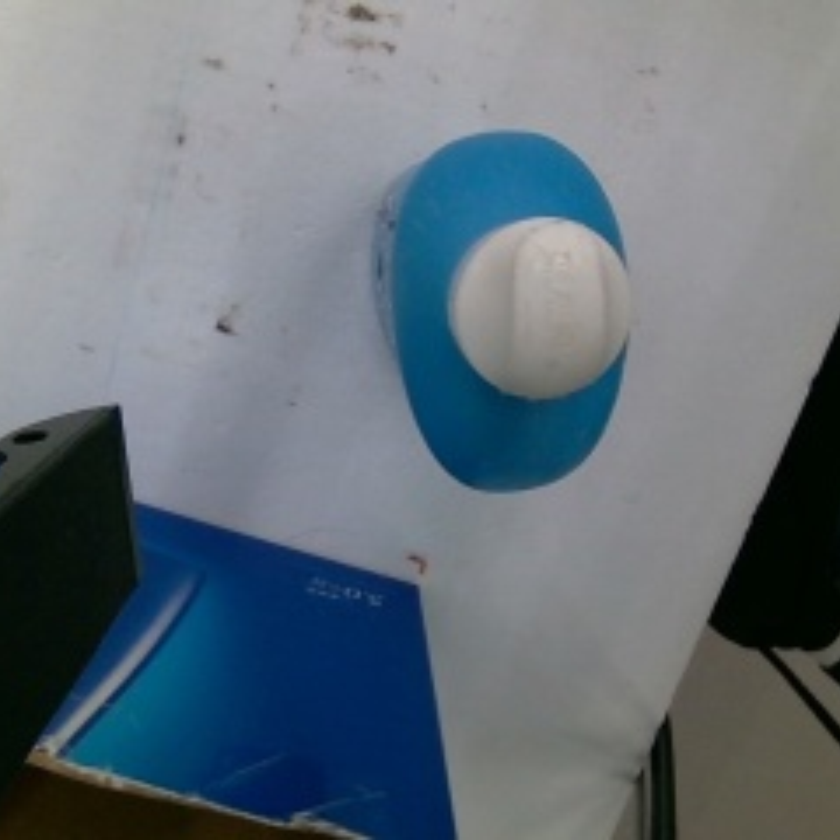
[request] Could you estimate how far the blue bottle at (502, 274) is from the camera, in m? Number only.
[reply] 0.131
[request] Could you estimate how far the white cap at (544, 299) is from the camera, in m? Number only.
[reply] 0.129
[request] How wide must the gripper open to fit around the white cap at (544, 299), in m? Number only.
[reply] 0.031
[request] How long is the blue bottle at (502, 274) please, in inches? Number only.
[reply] 3.1
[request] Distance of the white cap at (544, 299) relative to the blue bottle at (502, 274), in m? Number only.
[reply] 0.008
